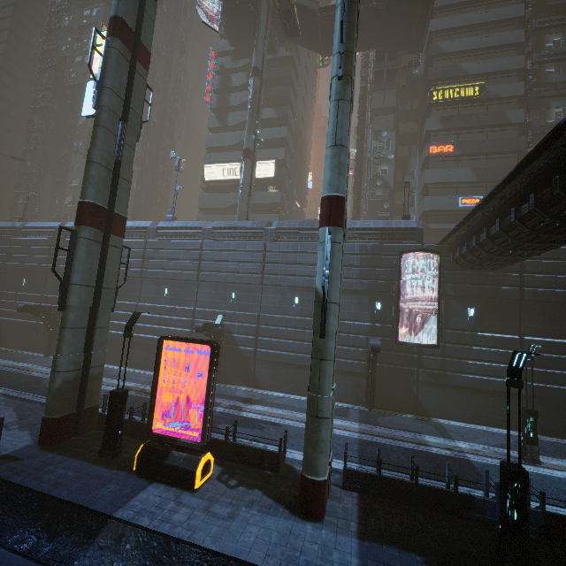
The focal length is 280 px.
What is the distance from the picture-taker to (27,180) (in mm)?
49375

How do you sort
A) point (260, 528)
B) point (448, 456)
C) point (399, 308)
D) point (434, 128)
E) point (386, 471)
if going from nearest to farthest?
point (260, 528) < point (386, 471) < point (448, 456) < point (399, 308) < point (434, 128)

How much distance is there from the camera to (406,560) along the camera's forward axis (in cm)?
740

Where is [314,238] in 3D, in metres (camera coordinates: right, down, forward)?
(2.59, -3.68, 23.31)

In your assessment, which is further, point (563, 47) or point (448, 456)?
point (563, 47)

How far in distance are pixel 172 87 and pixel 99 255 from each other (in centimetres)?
5850

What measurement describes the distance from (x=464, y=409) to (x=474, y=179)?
22917 millimetres

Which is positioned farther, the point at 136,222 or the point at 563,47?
the point at 563,47

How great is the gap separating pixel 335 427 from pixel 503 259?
13.3m

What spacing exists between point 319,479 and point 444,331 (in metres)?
15.0

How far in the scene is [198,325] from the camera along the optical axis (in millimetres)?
20266

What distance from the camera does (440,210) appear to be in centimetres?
2948

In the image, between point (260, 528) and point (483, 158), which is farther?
point (483, 158)

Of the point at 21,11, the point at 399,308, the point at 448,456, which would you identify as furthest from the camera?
the point at 21,11

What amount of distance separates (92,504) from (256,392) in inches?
540

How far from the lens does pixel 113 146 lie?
43.5 ft

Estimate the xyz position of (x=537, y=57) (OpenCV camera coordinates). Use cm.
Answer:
(2684, -2385, 2988)

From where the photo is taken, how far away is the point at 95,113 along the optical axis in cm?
1379

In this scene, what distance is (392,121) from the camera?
3359 cm

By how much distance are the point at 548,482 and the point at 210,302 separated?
22.6 metres

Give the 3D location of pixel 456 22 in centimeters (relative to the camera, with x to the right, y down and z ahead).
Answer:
(1930, -2893, 3144)

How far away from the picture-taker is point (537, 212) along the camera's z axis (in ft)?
33.6

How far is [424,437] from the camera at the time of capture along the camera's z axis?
51.3ft
